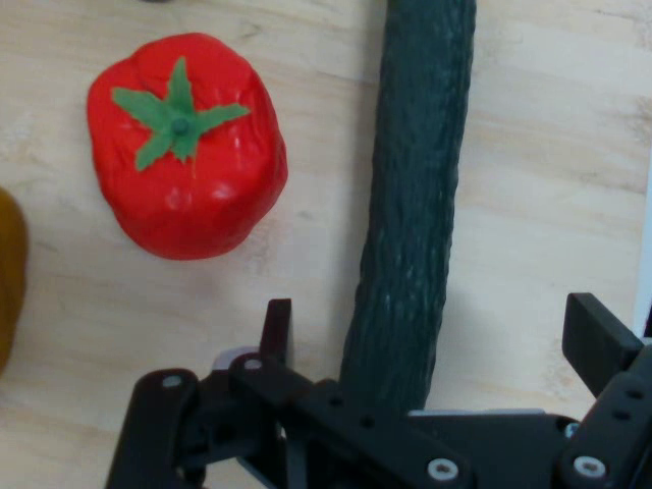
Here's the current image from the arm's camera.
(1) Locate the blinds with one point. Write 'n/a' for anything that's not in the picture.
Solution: n/a
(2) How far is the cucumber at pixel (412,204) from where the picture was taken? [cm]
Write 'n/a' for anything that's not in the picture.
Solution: About 23.8 centimetres from the camera.
